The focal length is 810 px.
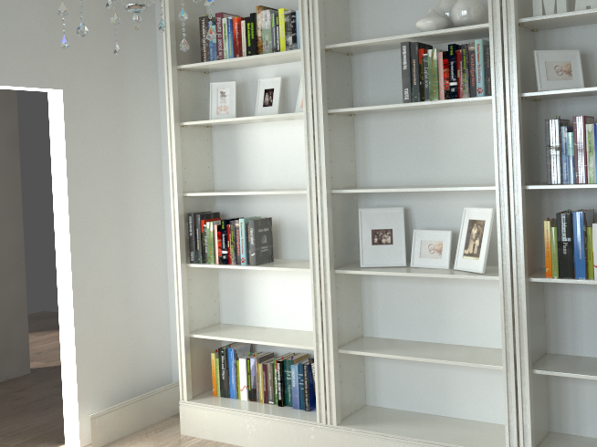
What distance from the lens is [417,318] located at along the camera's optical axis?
4310 mm

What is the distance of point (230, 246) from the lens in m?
4.55

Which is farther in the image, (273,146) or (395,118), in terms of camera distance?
(273,146)

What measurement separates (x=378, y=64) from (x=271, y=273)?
1362 millimetres

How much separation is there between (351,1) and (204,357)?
2231 millimetres

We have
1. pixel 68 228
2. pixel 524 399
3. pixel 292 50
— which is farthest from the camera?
pixel 68 228

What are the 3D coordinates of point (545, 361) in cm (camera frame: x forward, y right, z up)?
(381, 113, -63)

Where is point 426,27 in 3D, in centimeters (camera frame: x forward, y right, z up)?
(381, 60, 92)

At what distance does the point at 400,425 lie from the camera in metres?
4.15

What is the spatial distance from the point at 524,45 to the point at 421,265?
117 centimetres

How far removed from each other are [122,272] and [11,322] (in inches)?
69.3

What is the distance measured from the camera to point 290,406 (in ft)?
14.8

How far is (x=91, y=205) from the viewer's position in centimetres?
459

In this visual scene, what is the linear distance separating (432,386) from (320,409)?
0.59 m

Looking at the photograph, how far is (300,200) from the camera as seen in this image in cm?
462

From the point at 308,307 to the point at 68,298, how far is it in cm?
135

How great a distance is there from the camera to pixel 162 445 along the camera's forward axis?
4.54m

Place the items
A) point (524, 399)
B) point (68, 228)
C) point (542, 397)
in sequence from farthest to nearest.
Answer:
point (68, 228)
point (542, 397)
point (524, 399)

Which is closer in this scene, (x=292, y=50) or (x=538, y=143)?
(x=538, y=143)

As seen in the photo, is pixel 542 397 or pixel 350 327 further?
pixel 350 327

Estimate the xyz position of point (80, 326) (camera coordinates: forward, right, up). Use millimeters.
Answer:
(4532, -1225, -577)

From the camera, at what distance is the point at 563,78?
3614mm

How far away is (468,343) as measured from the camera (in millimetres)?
4176
